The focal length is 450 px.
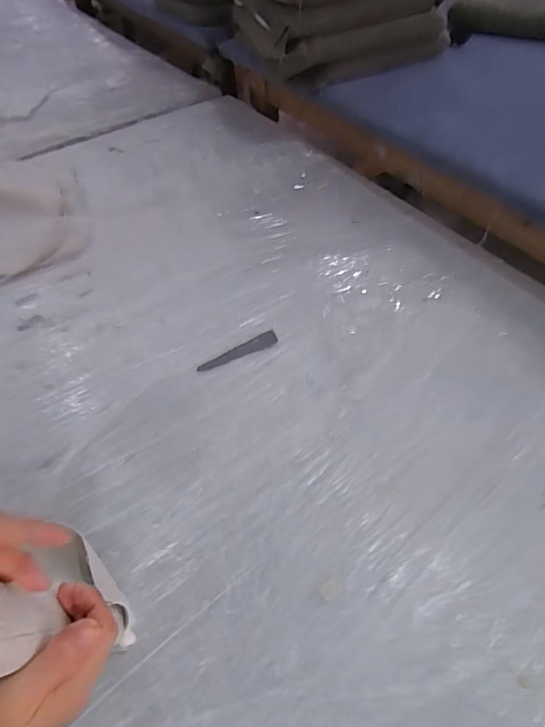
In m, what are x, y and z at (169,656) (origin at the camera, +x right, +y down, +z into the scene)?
(-0.120, 0.331, 0.521)

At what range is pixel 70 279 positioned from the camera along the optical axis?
35.22 inches

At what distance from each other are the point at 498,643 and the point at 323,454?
282 mm

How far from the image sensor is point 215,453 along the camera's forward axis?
0.678 metres

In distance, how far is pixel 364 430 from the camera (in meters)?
0.702

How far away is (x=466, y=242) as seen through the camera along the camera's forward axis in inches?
39.28

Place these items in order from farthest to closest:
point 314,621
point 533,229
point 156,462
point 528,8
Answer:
1. point 528,8
2. point 533,229
3. point 156,462
4. point 314,621

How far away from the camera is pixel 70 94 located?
4.865 feet

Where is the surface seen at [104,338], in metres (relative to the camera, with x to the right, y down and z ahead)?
(-0.315, -0.049, 0.806)

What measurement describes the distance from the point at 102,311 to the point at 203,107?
87.5 cm

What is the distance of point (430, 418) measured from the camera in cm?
71.4

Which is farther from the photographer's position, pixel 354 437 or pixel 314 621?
pixel 354 437

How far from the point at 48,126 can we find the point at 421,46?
1.084 metres

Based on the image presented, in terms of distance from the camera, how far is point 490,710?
51.1 cm

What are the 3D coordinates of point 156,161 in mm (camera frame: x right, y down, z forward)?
(-322, -558, 1188)

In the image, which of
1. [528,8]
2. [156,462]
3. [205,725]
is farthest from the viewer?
[528,8]

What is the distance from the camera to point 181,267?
928mm

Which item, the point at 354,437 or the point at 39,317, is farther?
the point at 39,317

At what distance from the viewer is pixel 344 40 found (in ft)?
3.518

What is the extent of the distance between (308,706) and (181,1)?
6.096 feet

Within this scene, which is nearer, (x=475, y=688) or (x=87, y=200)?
(x=475, y=688)

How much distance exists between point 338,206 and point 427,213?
20.6cm

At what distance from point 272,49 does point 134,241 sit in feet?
2.050
